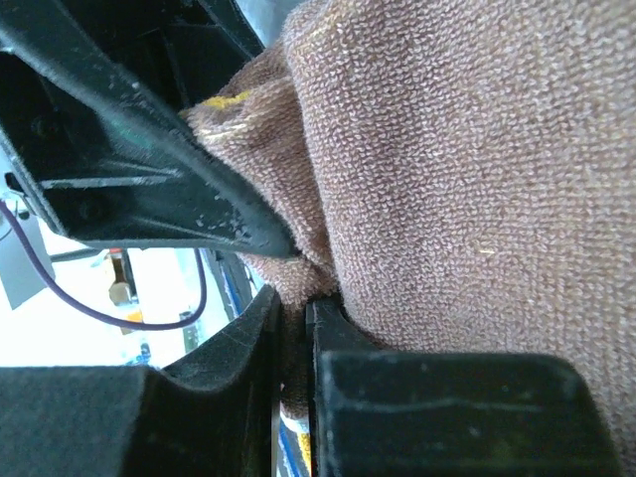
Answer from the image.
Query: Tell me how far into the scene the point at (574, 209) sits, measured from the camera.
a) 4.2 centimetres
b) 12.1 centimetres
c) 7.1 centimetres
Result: c
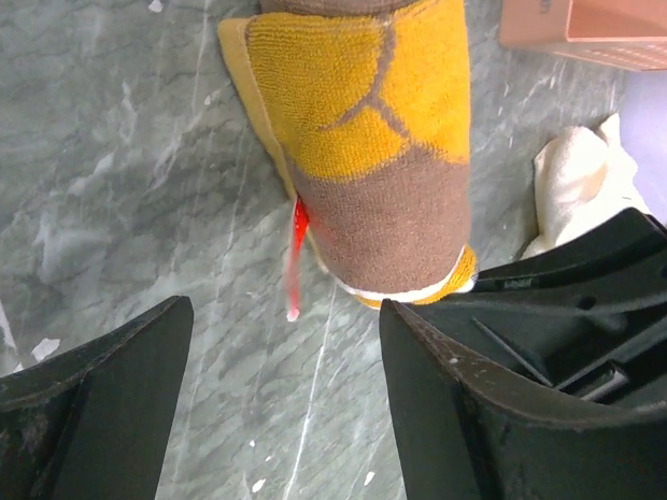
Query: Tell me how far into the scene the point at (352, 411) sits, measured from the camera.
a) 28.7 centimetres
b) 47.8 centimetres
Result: a
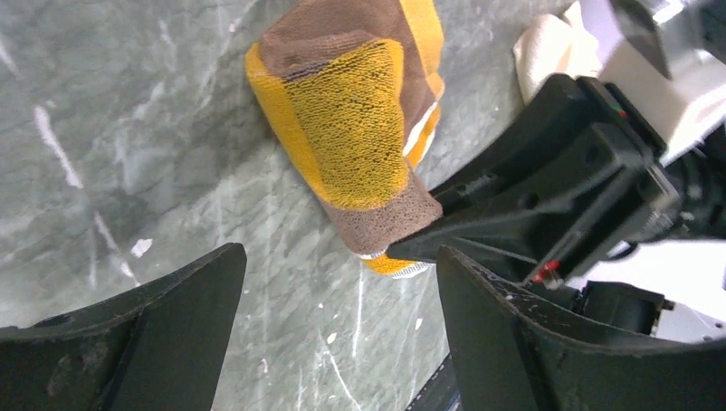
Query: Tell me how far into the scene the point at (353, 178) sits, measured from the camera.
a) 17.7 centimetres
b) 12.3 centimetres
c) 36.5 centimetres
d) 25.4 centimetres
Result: a
